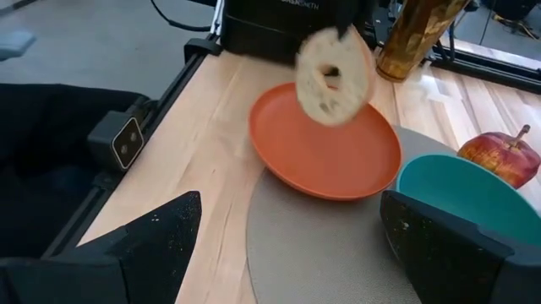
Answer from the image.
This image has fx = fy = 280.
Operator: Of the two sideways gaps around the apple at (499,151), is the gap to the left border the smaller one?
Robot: No.
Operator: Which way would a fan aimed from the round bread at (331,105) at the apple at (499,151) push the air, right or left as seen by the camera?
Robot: Right.
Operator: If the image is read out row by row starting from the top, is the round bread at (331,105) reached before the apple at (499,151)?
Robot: Yes.
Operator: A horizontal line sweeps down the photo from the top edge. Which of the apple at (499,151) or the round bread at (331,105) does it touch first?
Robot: The round bread.
